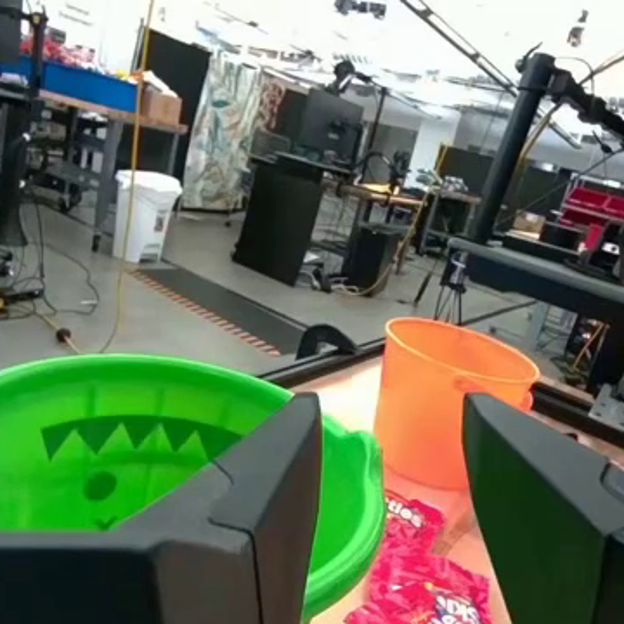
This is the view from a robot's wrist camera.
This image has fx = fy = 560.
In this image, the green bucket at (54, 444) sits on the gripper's left.
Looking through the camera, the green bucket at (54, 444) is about 0.25 meters away.
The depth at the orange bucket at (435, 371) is 0.45 meters.
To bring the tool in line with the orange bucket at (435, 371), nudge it right.
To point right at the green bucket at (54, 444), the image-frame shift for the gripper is down.
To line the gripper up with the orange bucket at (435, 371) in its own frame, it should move 0.06 meters to the right and 0.14 meters down.
